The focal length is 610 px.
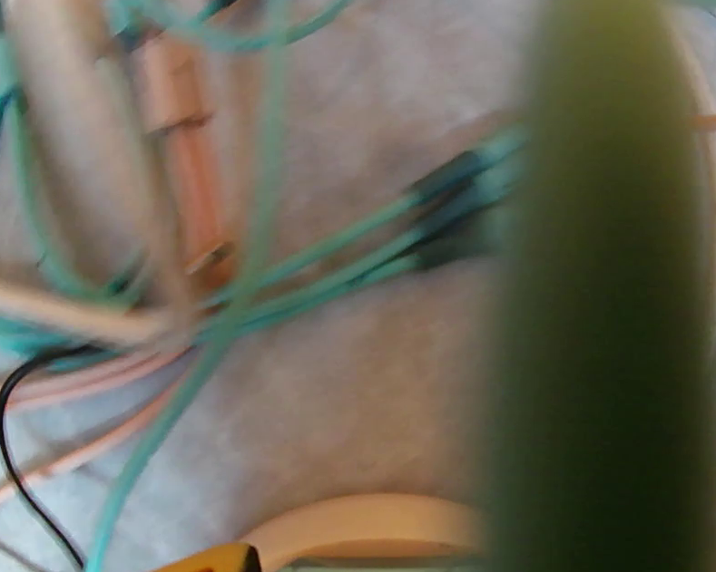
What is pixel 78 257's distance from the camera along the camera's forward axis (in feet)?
0.486

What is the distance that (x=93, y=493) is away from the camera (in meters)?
0.142

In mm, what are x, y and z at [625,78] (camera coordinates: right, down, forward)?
(72, -55, 145)

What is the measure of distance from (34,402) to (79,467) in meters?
0.020

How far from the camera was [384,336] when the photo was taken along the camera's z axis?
14.2 cm

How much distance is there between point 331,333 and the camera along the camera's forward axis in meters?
0.143

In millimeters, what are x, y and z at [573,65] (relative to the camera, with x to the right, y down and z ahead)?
(57, -58, 146)

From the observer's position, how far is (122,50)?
0.150m

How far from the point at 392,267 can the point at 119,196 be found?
0.073 metres

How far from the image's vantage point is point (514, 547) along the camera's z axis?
0.425 ft

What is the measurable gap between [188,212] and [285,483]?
0.067 m

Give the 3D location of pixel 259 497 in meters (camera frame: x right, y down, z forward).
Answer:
(-0.024, 0.051, 0.140)

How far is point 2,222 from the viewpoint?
0.495ft

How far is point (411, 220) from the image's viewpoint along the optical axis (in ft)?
0.459

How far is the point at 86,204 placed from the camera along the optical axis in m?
0.150

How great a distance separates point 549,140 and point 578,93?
1.7 centimetres

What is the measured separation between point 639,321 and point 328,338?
76mm
